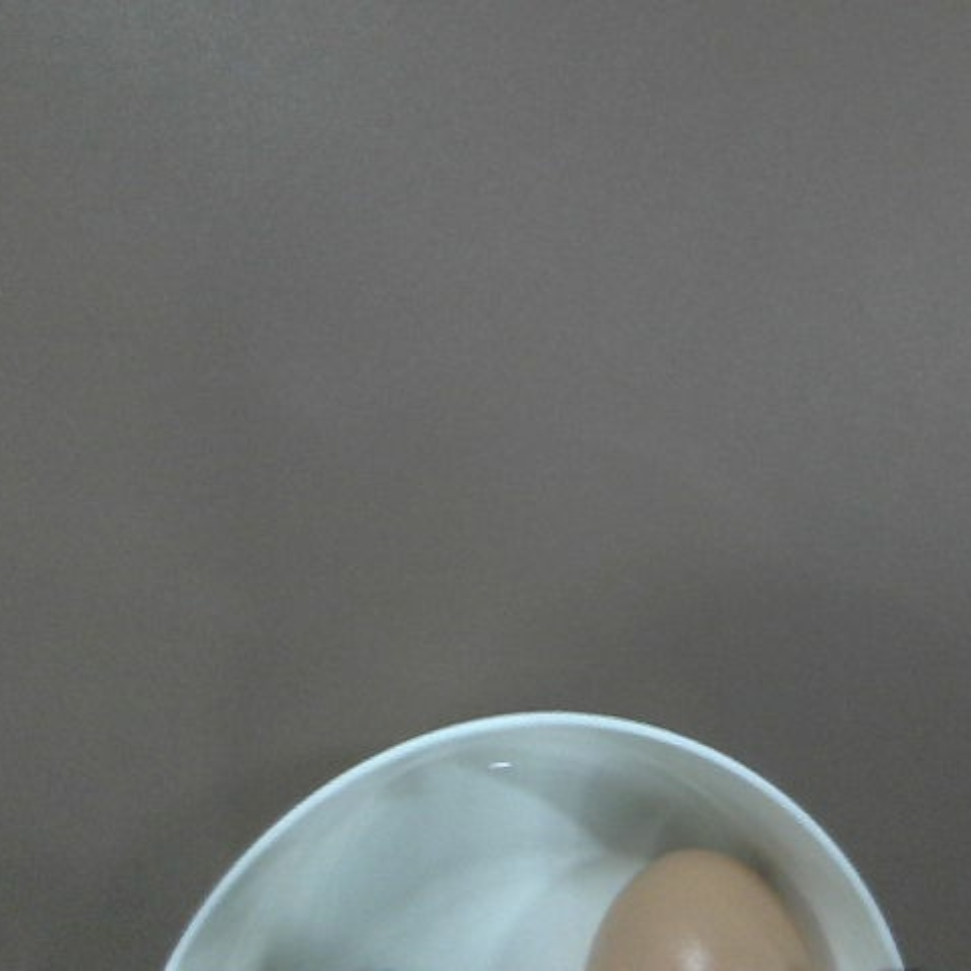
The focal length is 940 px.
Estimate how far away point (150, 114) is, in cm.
18.9
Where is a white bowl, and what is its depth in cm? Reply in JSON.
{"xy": [476, 848], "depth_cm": 18.5}
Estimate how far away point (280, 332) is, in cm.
19.0
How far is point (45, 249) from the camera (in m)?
0.184
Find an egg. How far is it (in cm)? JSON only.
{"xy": [696, 911], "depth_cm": 15.8}
